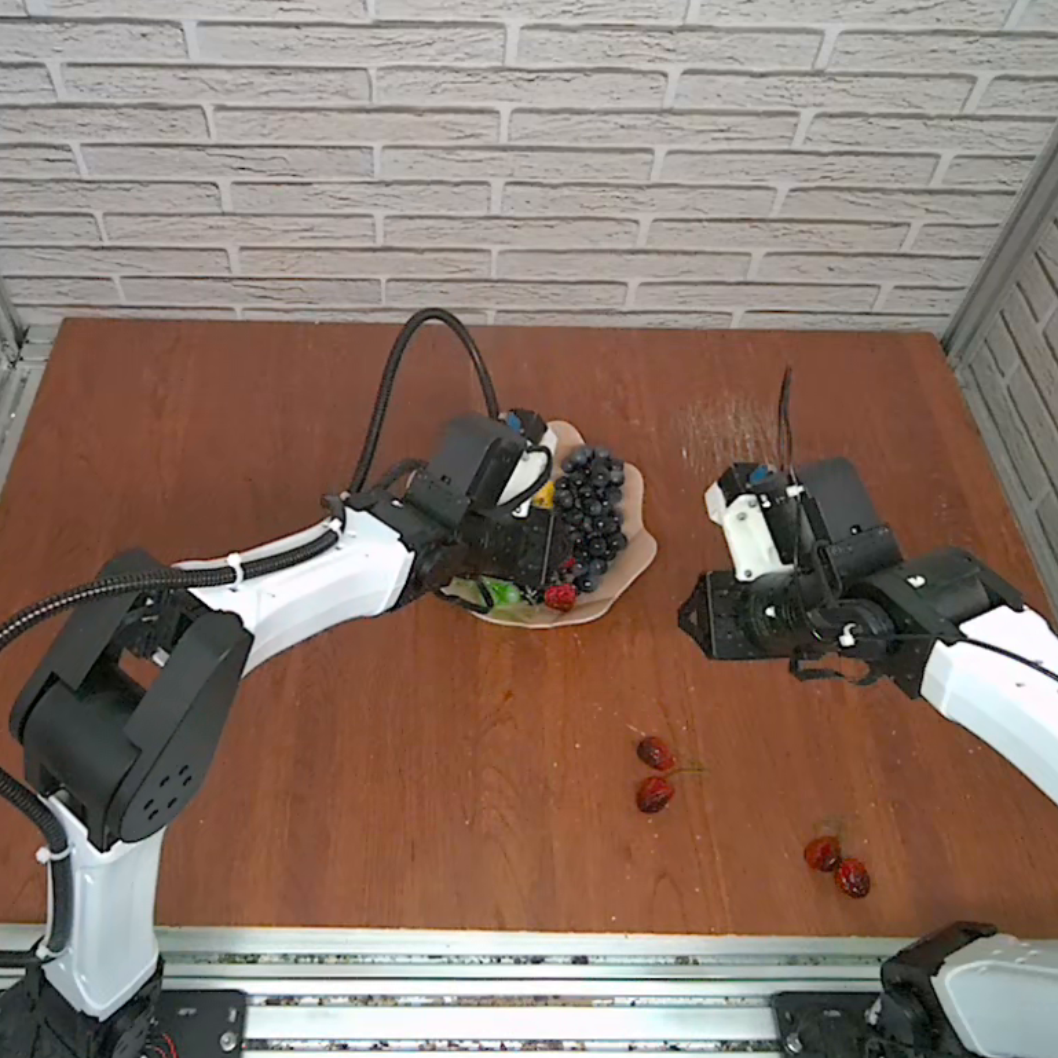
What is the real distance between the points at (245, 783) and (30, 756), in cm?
39.2
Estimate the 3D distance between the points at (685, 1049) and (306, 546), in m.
0.513
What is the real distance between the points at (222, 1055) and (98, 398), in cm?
71.3
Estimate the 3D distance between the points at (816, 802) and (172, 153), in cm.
91.8
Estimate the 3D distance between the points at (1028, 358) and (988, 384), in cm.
9.2
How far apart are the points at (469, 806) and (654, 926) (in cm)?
17.8
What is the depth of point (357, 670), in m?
0.959
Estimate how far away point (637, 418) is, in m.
1.172
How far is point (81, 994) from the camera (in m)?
0.620
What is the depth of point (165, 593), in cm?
54.2
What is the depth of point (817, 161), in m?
1.103
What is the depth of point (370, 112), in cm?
105.8
